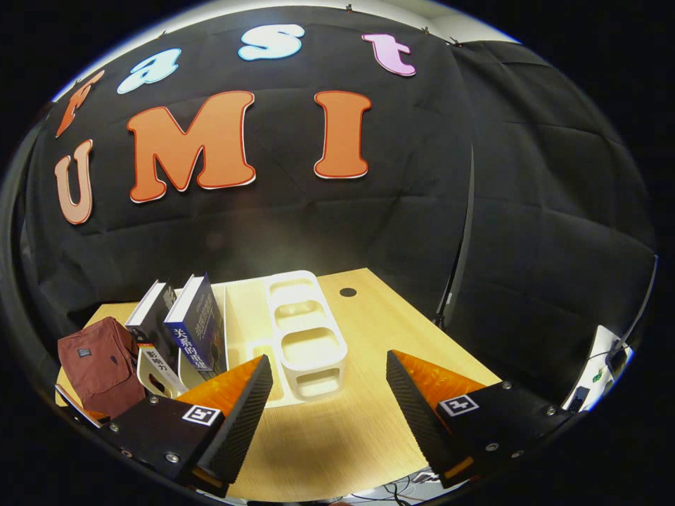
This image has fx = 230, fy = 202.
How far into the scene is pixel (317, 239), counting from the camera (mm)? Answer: 699 mm
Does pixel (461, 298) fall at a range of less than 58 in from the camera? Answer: yep
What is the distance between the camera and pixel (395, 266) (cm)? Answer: 88.2 cm
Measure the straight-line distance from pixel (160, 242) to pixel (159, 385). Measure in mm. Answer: 458 mm
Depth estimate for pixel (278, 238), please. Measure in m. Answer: 0.644 m
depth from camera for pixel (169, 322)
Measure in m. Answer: 0.211 m
